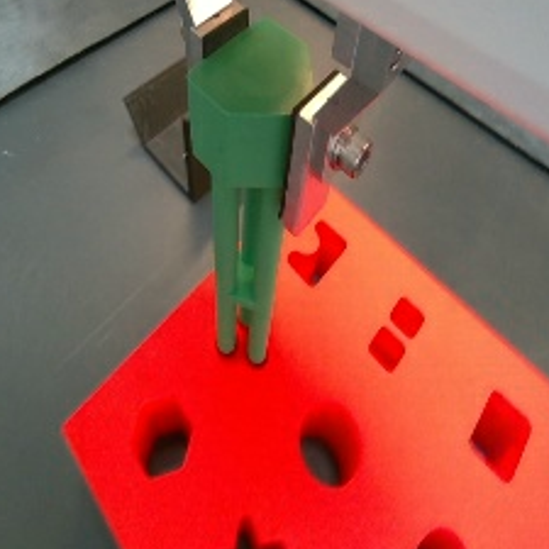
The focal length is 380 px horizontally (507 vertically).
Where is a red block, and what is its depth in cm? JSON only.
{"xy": [440, 435], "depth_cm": 21.8}
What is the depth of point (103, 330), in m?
0.30
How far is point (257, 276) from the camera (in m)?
0.18
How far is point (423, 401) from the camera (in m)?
0.23
